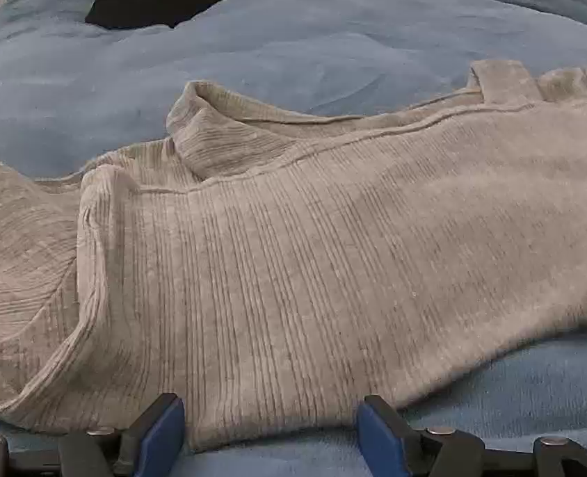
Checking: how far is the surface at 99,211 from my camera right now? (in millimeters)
roughly 213 mm
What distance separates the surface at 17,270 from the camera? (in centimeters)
roughly 18.5 cm
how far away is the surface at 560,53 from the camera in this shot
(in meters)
roughly 0.413 m
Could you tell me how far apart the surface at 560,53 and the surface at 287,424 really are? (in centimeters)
roughly 43.6 cm
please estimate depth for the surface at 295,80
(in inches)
roughly 15.5 in
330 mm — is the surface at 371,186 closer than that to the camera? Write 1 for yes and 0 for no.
1
